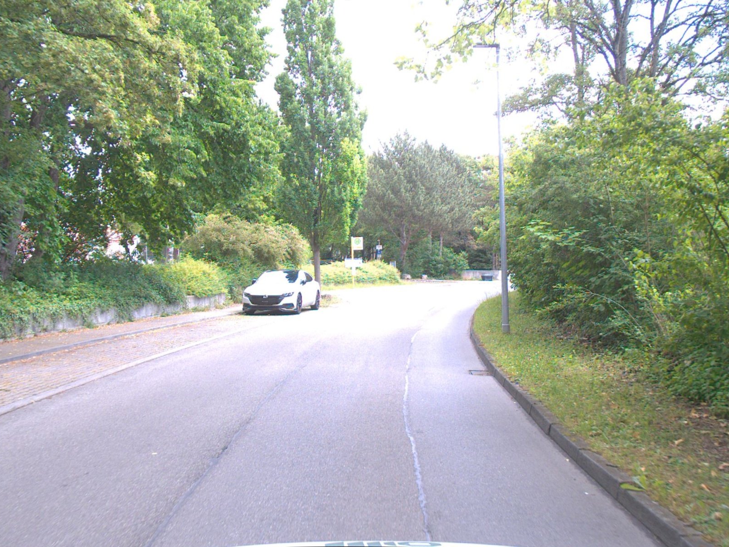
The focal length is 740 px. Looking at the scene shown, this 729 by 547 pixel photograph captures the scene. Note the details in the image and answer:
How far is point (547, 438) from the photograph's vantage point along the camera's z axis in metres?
6.81

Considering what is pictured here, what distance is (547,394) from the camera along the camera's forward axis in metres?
8.36

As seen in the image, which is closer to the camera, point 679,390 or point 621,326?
point 679,390

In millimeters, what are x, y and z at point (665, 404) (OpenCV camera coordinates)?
(2988, 1237, 7390)

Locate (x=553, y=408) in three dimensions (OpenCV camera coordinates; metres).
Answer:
(1.96, 1.33, 7.70)

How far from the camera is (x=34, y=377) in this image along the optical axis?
972cm

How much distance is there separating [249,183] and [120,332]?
712 cm

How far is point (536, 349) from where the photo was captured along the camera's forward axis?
11553mm

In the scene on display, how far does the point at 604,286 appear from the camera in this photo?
12.8 metres

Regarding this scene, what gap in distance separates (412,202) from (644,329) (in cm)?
6046

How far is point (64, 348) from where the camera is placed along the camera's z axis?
43.1ft

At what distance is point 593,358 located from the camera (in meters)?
10.8

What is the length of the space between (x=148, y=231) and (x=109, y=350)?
37.1ft

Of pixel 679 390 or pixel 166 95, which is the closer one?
pixel 679 390

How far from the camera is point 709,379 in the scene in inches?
301

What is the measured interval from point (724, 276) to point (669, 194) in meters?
1.24

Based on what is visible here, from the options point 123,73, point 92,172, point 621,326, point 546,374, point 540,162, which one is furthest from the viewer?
point 92,172

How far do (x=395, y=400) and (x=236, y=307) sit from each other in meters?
19.5

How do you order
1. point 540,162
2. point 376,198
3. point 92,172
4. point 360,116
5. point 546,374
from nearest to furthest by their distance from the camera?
point 546,374 → point 540,162 → point 92,172 → point 360,116 → point 376,198

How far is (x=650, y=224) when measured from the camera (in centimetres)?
1130

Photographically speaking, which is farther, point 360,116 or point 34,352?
point 360,116

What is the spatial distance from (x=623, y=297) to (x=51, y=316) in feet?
37.9

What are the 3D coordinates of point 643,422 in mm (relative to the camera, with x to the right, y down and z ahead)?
(2464, 1260, 6589)
